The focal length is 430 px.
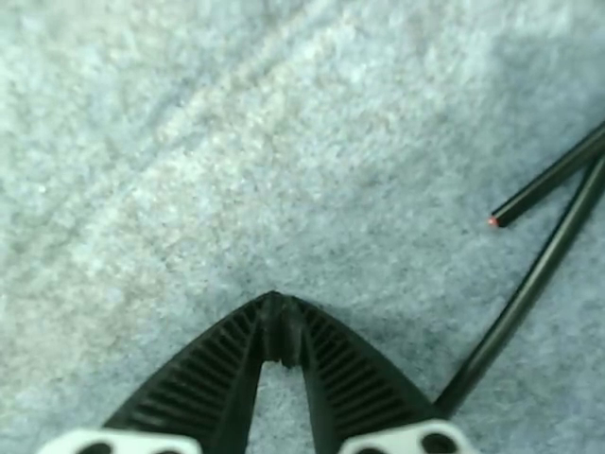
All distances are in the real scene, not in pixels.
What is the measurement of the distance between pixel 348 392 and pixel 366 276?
50 mm

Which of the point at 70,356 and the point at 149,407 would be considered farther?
the point at 70,356

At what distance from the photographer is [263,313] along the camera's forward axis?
111 millimetres

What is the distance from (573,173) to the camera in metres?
0.12

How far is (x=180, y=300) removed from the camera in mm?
137

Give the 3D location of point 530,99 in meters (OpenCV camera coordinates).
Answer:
(0.058, -0.034, 0.115)

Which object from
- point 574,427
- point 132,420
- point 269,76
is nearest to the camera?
point 132,420

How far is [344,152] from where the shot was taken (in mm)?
121

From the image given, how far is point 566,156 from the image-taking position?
0.382 ft

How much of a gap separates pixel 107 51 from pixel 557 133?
12.5 centimetres

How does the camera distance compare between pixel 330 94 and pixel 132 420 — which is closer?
pixel 132 420

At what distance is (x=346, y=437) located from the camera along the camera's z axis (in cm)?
7.8

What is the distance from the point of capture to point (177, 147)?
0.402 ft

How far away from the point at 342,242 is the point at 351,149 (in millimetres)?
28

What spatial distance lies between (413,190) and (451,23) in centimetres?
4.4

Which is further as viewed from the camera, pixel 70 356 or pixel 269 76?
pixel 70 356

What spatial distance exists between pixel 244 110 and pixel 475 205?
0.07m

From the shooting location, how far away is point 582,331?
129 millimetres

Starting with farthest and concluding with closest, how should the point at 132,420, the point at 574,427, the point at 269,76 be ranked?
the point at 574,427 > the point at 269,76 > the point at 132,420

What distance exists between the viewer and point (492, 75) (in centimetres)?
11.3

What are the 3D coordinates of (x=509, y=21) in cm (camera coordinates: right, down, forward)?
(5.0, -5.3, 10.9)

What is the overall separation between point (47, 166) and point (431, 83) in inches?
4.44

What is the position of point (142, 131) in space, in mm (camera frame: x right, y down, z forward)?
(-49, -27, 123)
